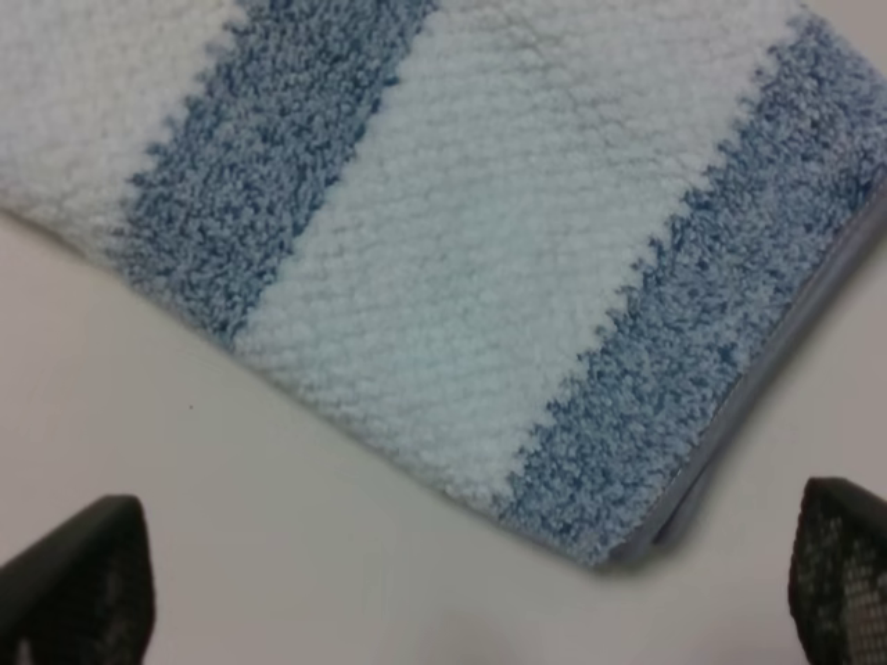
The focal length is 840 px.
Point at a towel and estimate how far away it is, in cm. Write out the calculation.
Location: (458, 234)
Edge pixels: (130, 283), (840, 283)
Size in pixels = 840 - 130 = 710 px
Actual size ~ 21.2 cm
Distance from the camera = focal length * actual size / size in pixels = 840 * 21.2 / 710 = 25.1 cm
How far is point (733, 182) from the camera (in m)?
0.246
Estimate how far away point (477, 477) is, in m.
0.251
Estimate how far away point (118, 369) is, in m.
0.273
